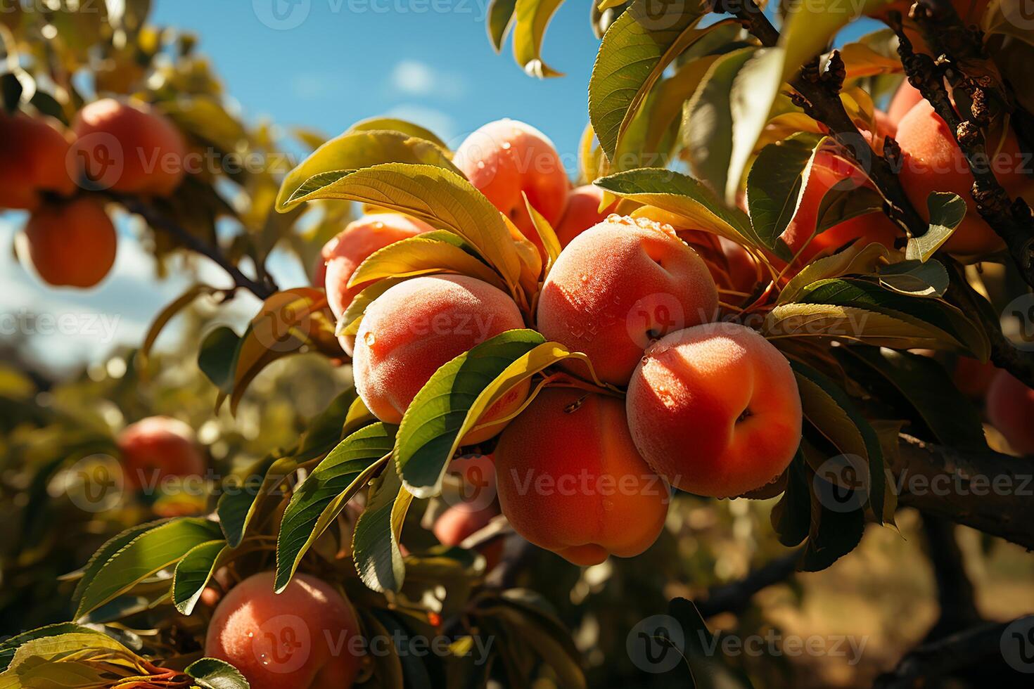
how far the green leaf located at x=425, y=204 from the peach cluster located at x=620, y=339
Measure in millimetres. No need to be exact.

102 mm

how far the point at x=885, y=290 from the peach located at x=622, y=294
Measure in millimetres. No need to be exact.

107 mm

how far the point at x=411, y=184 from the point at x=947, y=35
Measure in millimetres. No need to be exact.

237 mm

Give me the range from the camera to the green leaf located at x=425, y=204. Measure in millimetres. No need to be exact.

428 mm

